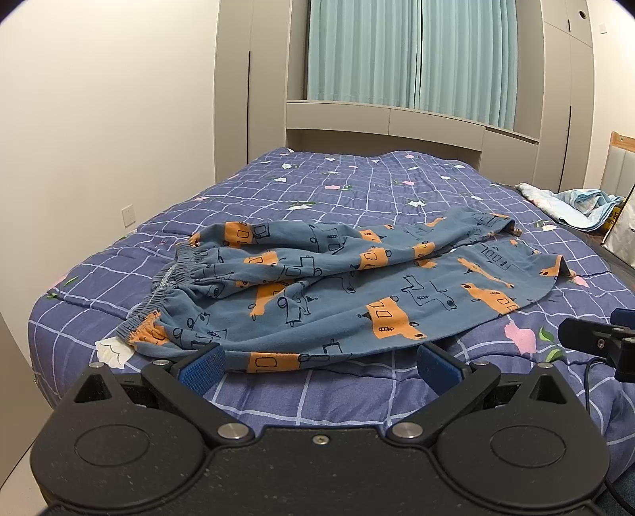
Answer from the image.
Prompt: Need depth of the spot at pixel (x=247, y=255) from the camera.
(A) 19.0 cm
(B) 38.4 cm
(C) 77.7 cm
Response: (B) 38.4 cm

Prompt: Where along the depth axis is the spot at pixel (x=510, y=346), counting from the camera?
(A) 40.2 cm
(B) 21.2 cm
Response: (B) 21.2 cm

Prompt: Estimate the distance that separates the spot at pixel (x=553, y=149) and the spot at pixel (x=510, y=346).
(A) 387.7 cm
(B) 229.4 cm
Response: (B) 229.4 cm

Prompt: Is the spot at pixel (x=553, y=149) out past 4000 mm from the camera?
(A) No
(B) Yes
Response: (A) No

